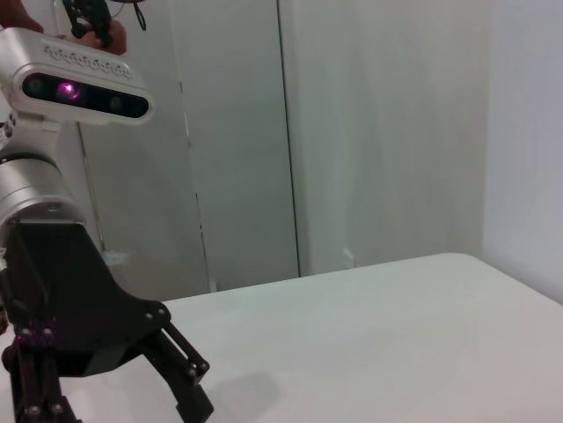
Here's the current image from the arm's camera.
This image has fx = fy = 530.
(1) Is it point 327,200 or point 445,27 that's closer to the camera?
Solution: point 445,27
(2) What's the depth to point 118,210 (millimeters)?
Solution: 1913
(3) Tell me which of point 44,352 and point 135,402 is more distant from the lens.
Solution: point 135,402
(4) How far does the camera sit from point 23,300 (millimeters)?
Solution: 282
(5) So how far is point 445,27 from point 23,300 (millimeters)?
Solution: 927
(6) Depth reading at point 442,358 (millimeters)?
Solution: 507
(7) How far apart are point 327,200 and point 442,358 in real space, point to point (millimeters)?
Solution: 1190
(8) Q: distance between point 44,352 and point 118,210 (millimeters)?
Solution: 1725
